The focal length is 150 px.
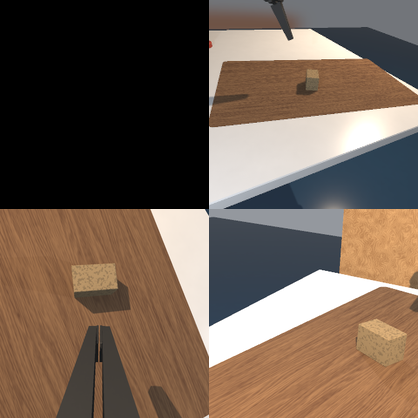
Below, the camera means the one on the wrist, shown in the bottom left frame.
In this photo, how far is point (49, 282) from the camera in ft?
0.852

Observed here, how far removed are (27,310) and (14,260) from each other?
3.36 inches

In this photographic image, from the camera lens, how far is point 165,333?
0.292 m

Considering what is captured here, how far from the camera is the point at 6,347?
0.240 m

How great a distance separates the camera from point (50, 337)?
0.833 feet

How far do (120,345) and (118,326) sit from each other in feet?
0.112

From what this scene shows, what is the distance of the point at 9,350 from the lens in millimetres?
241

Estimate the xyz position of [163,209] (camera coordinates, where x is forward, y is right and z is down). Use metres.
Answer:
(0.311, 0.118, -0.209)

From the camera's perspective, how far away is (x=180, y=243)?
0.312 meters

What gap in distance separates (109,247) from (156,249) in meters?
0.094

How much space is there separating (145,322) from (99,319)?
0.086m

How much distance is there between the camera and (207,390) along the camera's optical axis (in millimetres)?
299

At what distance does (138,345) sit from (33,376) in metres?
0.183

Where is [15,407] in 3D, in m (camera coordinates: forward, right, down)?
(0.237, -0.137, 0.146)

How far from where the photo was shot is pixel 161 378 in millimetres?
284

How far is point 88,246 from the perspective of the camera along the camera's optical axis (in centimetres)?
27.7

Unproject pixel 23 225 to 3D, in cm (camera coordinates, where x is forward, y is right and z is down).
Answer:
(25.8, -13.8, -14.9)
